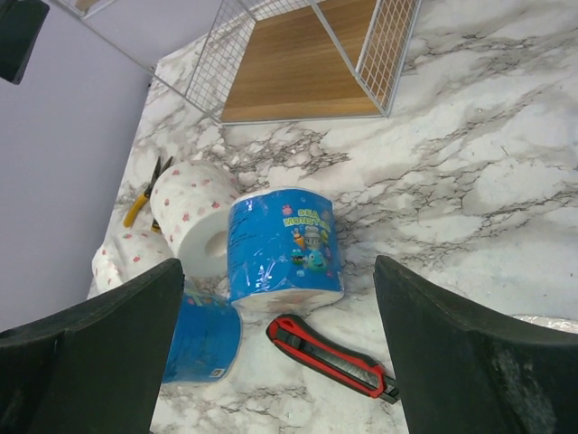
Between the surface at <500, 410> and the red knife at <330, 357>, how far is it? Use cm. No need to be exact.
30 centimeters
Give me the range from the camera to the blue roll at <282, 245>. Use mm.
315 millimeters
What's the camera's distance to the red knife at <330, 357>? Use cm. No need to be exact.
35 centimeters
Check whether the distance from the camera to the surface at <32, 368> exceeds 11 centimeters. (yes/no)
No
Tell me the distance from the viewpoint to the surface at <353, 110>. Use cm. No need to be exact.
43 centimeters
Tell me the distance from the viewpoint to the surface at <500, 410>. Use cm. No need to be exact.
6 centimeters
